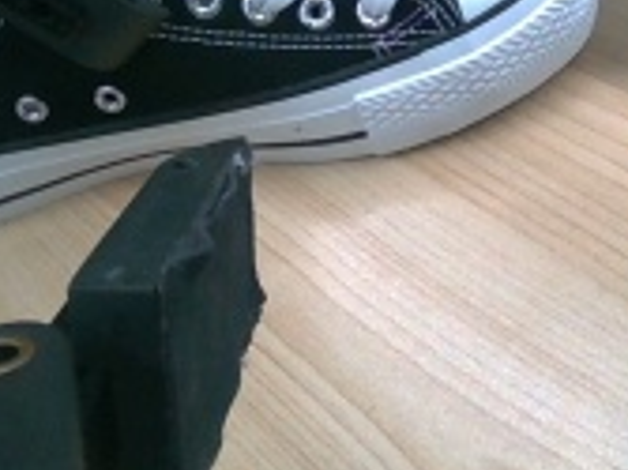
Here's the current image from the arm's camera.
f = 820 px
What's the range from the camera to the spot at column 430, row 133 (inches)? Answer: approx. 9.7in
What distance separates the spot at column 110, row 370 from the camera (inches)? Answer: approx. 3.0in
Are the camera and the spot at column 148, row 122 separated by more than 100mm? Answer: yes
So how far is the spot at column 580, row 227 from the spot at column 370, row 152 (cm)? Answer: approx. 6.8cm
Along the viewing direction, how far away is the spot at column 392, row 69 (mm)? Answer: approx. 230mm
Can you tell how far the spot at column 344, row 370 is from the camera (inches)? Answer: approx. 8.5in
